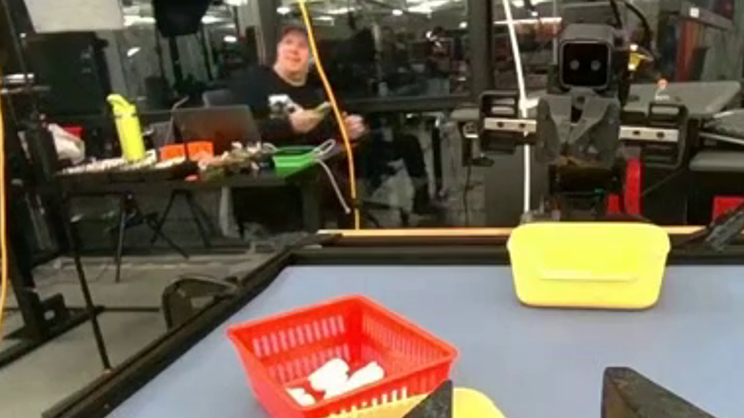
Measured along its longest side, the yellow bin located at (560, 248) is about 143 millimeters.
The distance from the red slotted plastic basket located at (346, 326) to the yellow bin located at (560, 248) is 257 millimeters.
